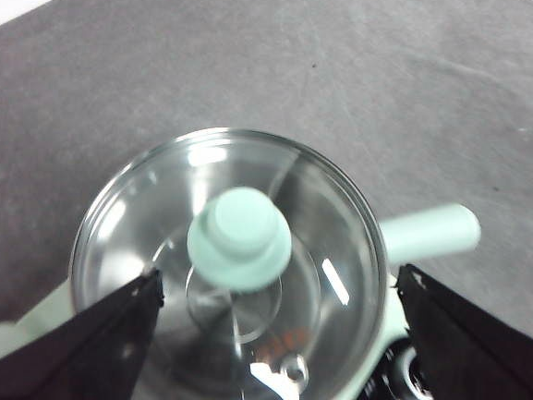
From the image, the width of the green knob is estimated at 0.047 m.
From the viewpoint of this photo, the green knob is 0.181 m away.
